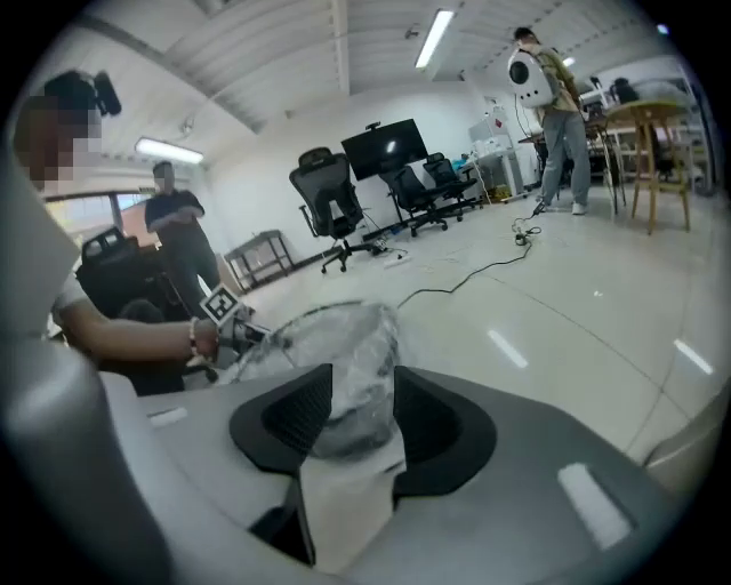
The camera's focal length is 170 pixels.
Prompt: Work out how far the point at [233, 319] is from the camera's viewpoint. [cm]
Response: 27.8cm.

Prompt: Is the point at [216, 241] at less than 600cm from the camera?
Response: Yes.

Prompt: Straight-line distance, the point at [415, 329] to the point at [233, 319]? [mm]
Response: 507mm.

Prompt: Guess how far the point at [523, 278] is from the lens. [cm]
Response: 53.6cm.

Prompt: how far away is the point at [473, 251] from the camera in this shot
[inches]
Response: 36.7in.

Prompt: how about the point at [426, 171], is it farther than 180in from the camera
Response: No.

